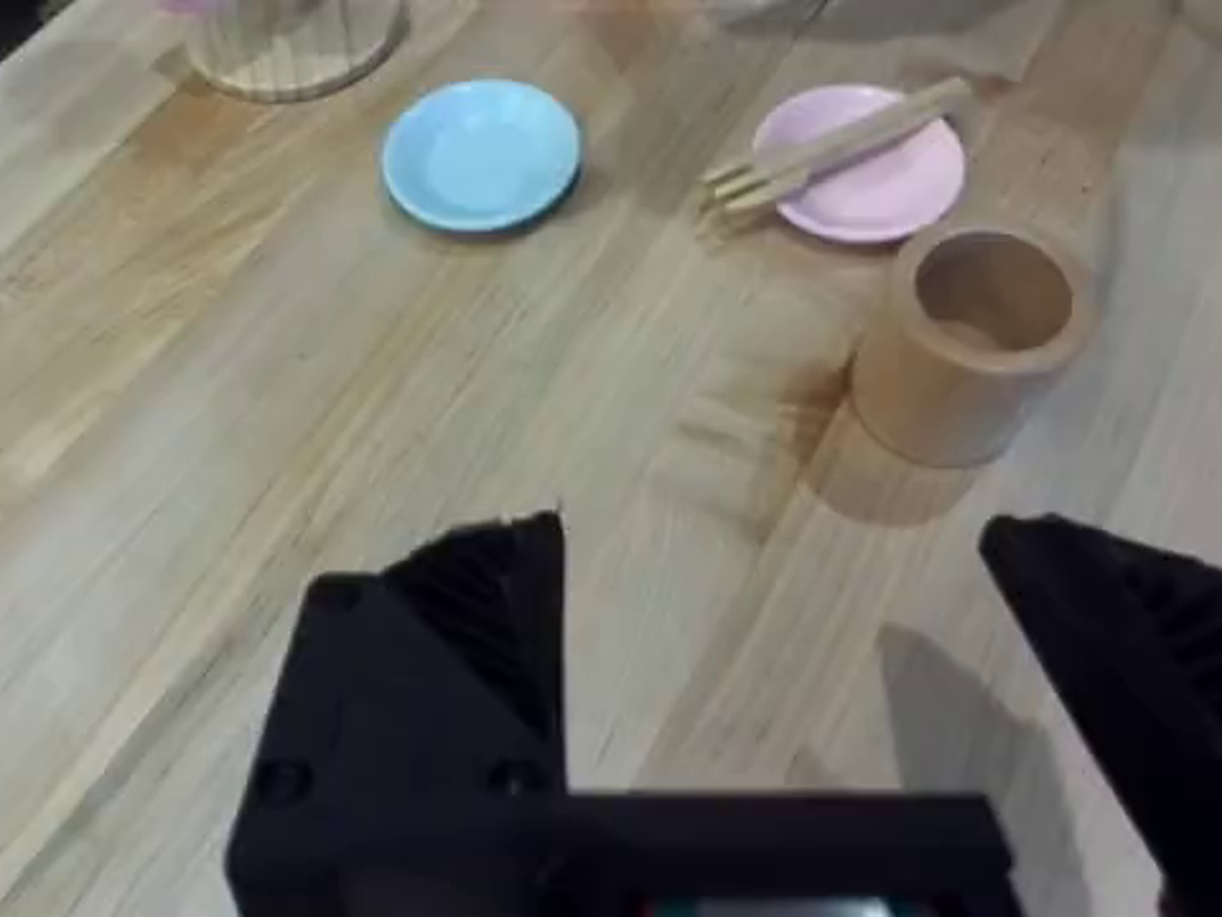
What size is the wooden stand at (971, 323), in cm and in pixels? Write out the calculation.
Real size ≈ 7.6 cm
Opposite edges: (881, 441), (1037, 240)
Size in pixels = √((1037 - 881)² + (441 - 240)²) = 254 px
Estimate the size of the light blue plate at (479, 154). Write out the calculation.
Real size ≈ 7.9 cm
Opposite edges: (383, 155), (579, 155)
Size in pixels = 579 - 383 = 196 px
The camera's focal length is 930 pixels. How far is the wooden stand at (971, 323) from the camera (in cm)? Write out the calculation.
Depth = focal length · real size / size in pixels = 930 · 7.6 / 254 = 27.8 cm
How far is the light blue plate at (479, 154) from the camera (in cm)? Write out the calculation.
Depth = focal length · real size / size in pixels = 930 · 7.9 / 196 = 37.5 cm
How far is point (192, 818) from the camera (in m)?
0.27
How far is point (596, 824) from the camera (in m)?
0.10
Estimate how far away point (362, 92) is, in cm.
40.5
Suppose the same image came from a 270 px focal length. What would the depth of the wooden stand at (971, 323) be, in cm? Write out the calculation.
Depth = focal length · real size / size in pixels = 270 · 7.6 / 254 = 8.1 cm
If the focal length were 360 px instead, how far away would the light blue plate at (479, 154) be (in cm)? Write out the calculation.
Depth = focal length · real size / size in pixels = 360 · 7.9 / 196 = 14.5 cm
